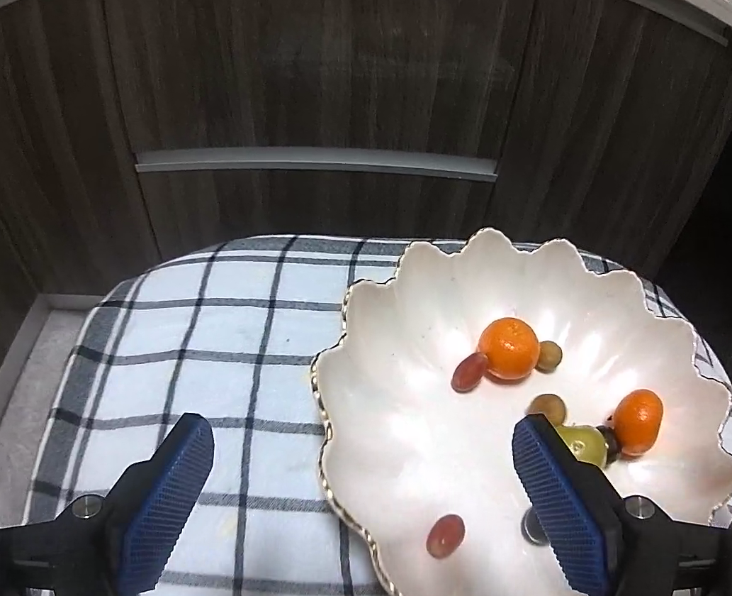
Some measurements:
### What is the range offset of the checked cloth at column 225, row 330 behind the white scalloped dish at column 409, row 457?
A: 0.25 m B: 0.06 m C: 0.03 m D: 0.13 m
B: 0.06 m

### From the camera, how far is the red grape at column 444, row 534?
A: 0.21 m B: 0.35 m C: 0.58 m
A: 0.21 m

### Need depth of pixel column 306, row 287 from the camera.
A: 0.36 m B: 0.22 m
A: 0.36 m

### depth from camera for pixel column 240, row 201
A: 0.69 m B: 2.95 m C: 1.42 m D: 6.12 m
A: 0.69 m

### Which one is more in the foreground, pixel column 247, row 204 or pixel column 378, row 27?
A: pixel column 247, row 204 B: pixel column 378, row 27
B: pixel column 378, row 27

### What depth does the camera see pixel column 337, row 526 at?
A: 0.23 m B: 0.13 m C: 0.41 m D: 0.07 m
A: 0.23 m

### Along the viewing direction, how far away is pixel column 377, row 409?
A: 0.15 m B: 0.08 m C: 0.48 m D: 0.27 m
D: 0.27 m

